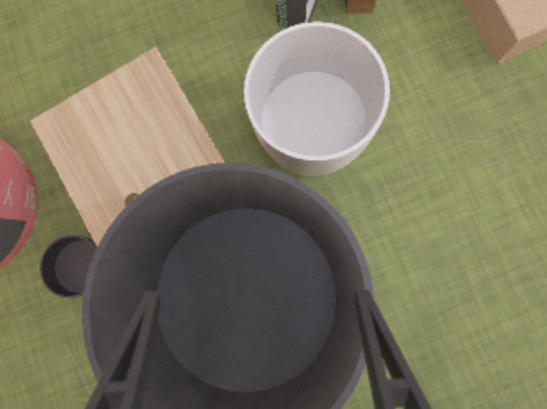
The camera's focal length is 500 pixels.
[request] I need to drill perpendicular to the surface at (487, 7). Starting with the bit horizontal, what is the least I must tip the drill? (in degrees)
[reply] 0
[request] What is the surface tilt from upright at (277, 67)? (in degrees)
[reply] 4
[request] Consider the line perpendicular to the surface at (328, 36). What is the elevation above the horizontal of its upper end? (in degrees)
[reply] 1
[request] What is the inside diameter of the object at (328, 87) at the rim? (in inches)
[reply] 2.4
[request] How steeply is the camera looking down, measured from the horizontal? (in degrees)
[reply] 82
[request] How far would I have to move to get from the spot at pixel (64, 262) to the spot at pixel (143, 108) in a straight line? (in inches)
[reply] 3.6
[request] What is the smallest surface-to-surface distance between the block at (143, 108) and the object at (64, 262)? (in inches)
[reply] 0.2
